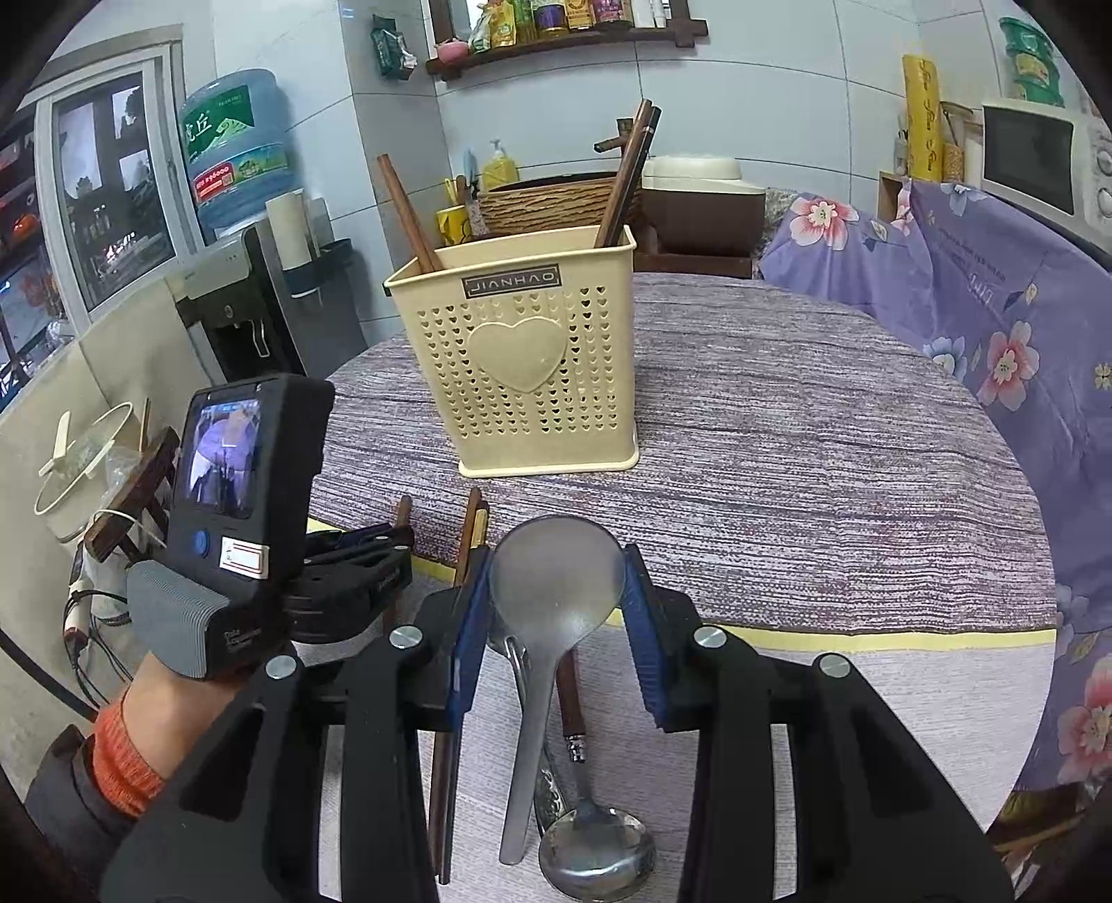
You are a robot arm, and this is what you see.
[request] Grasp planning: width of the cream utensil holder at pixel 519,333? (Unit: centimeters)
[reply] 13.0
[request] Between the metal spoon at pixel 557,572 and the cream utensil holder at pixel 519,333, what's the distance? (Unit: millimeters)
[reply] 160
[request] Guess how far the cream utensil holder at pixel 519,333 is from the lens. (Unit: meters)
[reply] 0.234
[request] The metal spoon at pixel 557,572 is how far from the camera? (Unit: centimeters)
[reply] 10.8
